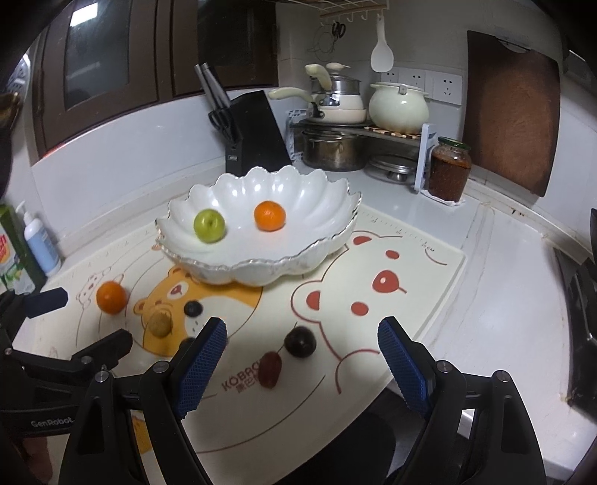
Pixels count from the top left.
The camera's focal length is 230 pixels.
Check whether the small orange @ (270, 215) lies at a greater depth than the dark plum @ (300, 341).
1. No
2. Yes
2.
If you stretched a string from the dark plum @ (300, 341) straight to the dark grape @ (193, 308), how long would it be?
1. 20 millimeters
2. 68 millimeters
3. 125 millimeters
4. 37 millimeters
3.
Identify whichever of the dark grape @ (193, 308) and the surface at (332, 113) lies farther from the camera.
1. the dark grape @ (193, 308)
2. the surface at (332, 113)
2.
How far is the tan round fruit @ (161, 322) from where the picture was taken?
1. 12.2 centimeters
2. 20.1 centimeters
2.
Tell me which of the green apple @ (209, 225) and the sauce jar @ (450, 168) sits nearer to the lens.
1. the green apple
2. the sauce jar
1.
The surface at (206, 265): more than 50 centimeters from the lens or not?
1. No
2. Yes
1.
